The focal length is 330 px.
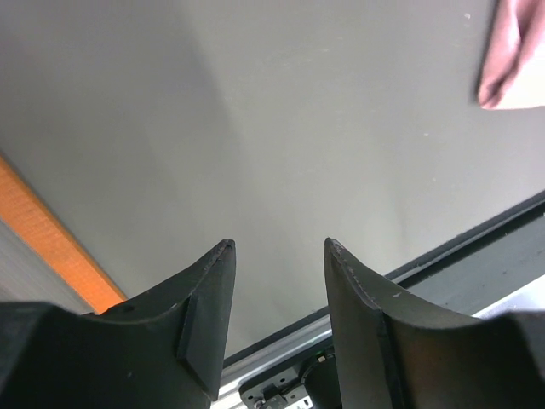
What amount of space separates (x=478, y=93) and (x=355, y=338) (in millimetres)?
289

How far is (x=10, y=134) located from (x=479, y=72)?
34.7cm

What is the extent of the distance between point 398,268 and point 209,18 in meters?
0.306

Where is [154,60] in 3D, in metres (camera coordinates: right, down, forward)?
(-0.073, -0.086, 0.198)

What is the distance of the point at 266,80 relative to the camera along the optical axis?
226 mm

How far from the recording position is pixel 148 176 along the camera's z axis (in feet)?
0.754

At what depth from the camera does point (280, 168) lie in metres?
0.261

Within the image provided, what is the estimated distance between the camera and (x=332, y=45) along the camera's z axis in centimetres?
22.9

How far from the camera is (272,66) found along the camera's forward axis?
0.730 ft

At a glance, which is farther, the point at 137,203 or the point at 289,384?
the point at 289,384

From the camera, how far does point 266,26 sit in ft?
0.688

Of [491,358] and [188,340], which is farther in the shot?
[188,340]

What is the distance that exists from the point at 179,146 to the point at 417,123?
0.199 metres

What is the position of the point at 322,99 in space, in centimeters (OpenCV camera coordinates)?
(3.4, -7.8, 24.6)

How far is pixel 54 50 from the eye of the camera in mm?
180

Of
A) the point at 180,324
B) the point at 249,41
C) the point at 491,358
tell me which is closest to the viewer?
the point at 491,358

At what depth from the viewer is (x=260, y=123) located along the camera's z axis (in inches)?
9.39
